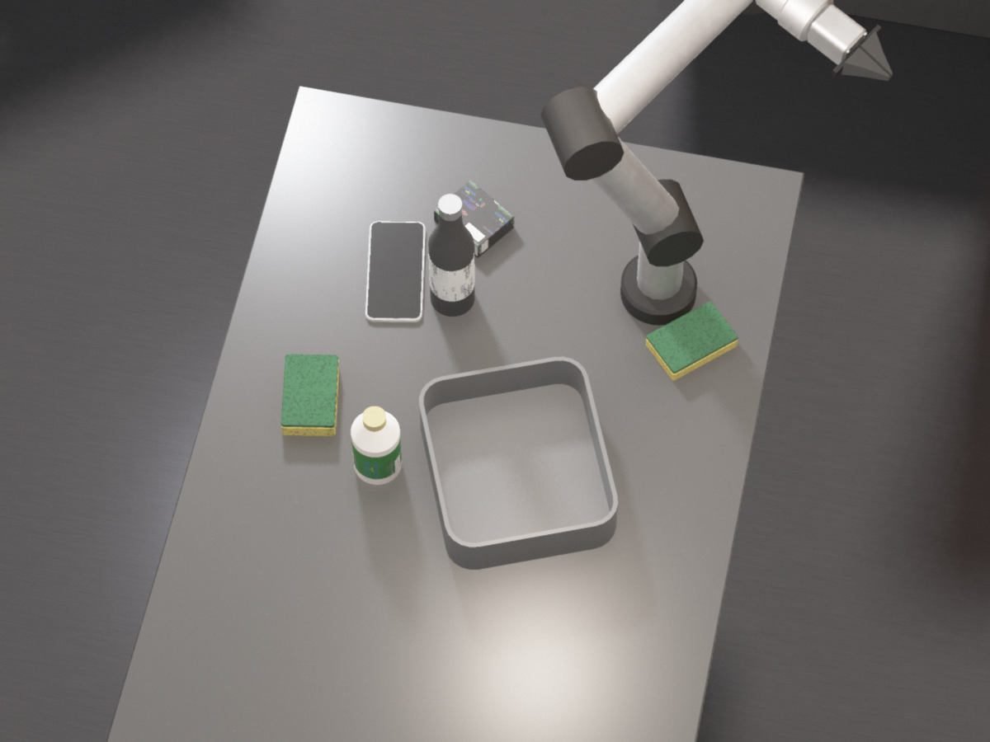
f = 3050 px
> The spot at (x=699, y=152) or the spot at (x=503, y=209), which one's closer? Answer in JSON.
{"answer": "spot at (x=503, y=209)"}
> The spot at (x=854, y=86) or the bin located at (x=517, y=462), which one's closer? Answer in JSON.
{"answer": "bin located at (x=517, y=462)"}
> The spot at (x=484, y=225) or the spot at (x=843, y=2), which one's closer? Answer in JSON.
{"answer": "spot at (x=484, y=225)"}
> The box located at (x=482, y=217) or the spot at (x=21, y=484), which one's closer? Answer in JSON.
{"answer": "box located at (x=482, y=217)"}
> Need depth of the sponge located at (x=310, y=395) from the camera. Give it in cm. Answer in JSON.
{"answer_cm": 400}
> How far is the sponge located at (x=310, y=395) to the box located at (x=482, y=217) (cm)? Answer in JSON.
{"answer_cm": 36}
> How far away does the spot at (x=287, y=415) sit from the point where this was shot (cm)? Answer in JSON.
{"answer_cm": 398}
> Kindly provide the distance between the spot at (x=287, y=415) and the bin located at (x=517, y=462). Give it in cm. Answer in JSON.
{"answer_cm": 31}
